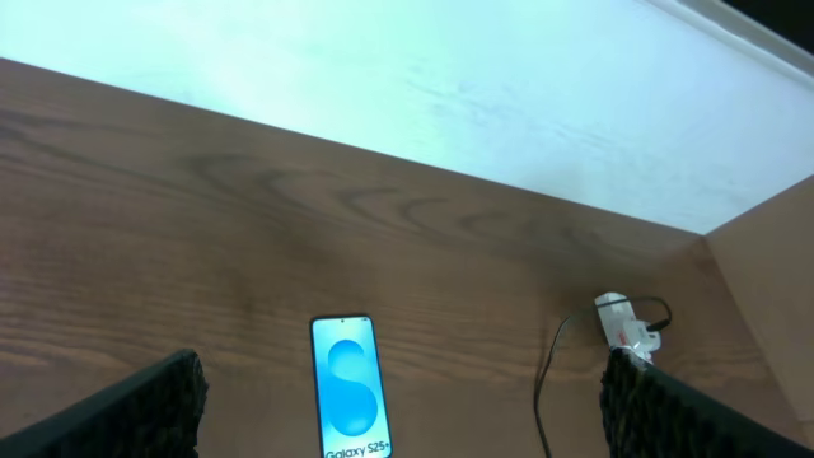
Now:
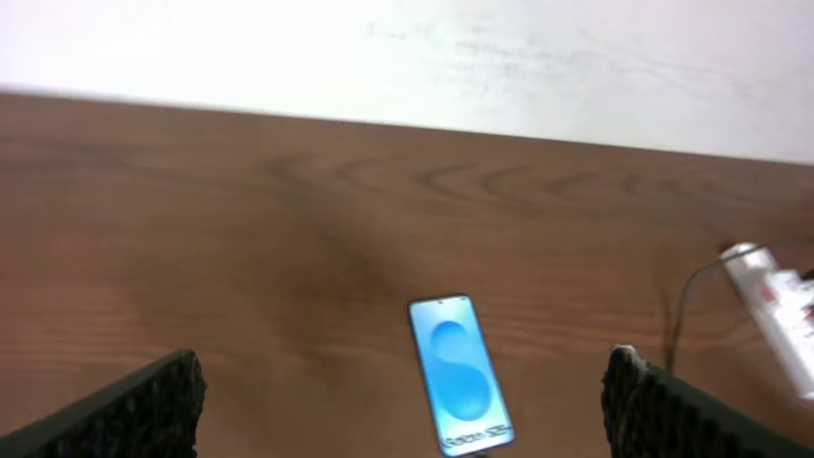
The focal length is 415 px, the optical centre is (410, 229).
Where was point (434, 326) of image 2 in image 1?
[333, 343]
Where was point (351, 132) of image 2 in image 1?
[280, 140]
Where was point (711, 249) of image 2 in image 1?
[588, 294]
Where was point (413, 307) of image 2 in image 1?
[316, 323]
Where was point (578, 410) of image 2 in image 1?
[452, 430]
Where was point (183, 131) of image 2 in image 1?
[97, 111]
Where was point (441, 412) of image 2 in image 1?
[328, 427]
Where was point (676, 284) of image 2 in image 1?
[554, 322]
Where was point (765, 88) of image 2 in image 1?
[647, 162]
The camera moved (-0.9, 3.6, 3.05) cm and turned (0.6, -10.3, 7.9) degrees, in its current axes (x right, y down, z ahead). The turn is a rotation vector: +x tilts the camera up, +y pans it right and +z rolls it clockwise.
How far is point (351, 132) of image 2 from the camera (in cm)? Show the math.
In image 1: (280, 140)
Lens distortion: small
With the camera's turn undone = (280, 140) rotated by (-0.6, 10.3, -7.9) degrees = (348, 161)
Shift in y = 161 − 132 = 29 px
Pixels from centre = 161 − 229 = -68 px
Depth = (focal length × move down − pixels from centre × move ahead) ÷ shift = (415 × 3.6 − (-68) × 3.05) ÷ 29 = (1494 − (-207.4)) ÷ 29 = 1701.4 ÷ 29 = 58.7 cm
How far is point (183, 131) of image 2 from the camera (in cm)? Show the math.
In image 1: (97, 111)
Lens distortion: small
With the camera's turn undone = (97, 111) rotated by (-0.6, 10.3, -7.9) degrees = (191, 163)
Shift in y = 163 − 131 = 32 px
Pixels from centre = 163 − 229 = -66 px
Depth = (focal length × move down − pixels from centre × move ahead) ÷ shift = (415 × 3.6 − (-66) × 3.05) ÷ 32 = (1494 − (-201.3)) ÷ 32 = 1695.3 ÷ 32 = 53.0 cm
